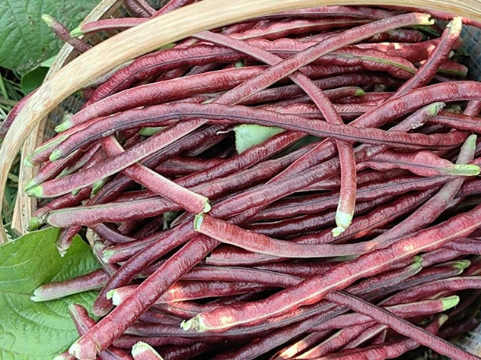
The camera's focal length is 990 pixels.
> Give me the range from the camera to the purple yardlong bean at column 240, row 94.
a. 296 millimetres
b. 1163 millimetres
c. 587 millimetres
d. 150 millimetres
c. 587 millimetres
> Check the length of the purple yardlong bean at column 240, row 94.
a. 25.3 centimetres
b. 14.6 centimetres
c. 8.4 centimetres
a. 25.3 centimetres
